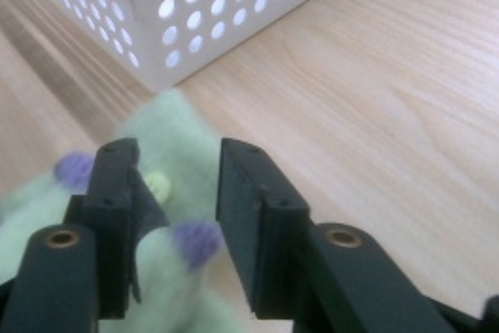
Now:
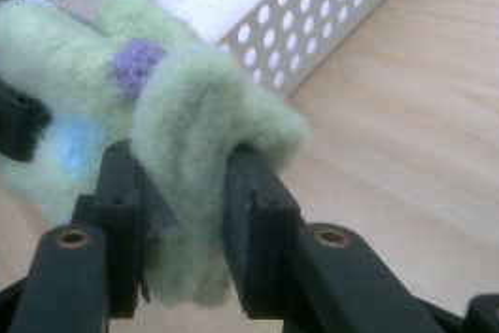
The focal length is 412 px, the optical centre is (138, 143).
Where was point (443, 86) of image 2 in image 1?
[375, 77]
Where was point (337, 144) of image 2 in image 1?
[259, 114]
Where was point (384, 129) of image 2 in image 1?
[309, 108]
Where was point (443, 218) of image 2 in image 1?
[342, 208]
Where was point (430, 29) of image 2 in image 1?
[378, 18]
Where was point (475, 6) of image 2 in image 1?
[424, 6]
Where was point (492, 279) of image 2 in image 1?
hidden
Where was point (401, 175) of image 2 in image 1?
[314, 157]
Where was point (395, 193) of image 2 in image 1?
[303, 175]
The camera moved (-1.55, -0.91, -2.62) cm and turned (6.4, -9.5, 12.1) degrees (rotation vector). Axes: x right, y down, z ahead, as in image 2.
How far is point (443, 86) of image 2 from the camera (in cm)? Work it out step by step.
Match in image 1: (375, 77)
Lens distortion: small
Without the rotation = (375, 77) rotated by (-6.4, 9.5, -12.1) degrees = (453, 58)
Disparity in y = 58 − 86 = -28 px
Pixels from centre = 58 − 143 = -85 px
Depth = (focal length × move down − pixels from centre × move ahead) ÷ disparity = (412 × (-0.91) − (-85) × (-2.62)) ÷ (-28) = (-374.92 − 222.7) ÷ (-28) = -597.62 ÷ (-28) = 21.3 cm
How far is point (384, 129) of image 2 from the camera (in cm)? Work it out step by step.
Match in image 1: (309, 108)
Lens distortion: small
Without the rotation = (309, 108) rotated by (-6.4, 9.5, -12.1) degrees = (386, 107)
Disparity in y = 107 − 129 = -22 px
Pixels from centre = 107 − 143 = -36 px
Depth = (focal length × move down − pixels from centre × move ahead) ÷ disparity = (412 × (-0.91) − (-36) × (-2.62)) ÷ (-22) = (-374.92 − 94.32) ÷ (-22) = -469.24 ÷ (-22) = 21.3 cm
